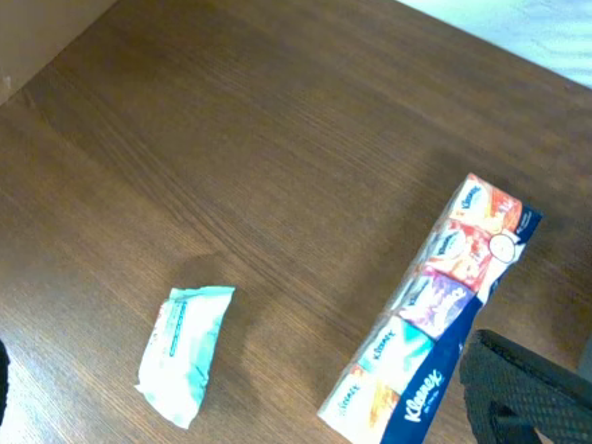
how far to the long Kleenex tissue pack @ (380, 408) from gripper tips in each direction
[1] 10.3 cm to the right; 22.7 cm down; 16.9 cm forward
[2] 10.3 cm to the left; 22.7 cm down; 16.9 cm forward
[3] 10.3 cm to the right; 22.7 cm up; 16.9 cm forward
[4] 10.3 cm to the left; 22.7 cm up; 16.9 cm forward
-> 1
